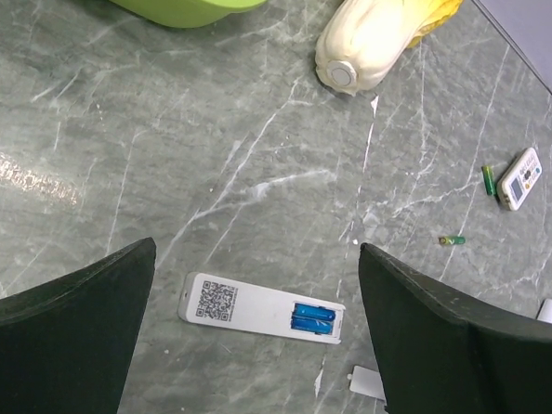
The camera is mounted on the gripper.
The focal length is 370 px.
> dist the desk at (161, 167) to the remote at (261, 308)? (in millimetres) Tell me briefly.
Estimated: 133 mm.
> Guess how far the desk at (161, 167) is from the lens. (in millimetres) Tell me briefly.
Roughly 274 mm.
> Let me know the depth of the spot at pixel (526, 363). (in millimetres) Tell me briefly.
Somewhere near 53 mm.
> camera to the spot at pixel (542, 163) distance pls
(in millimetres) Tell me briefly.
About 653 mm.
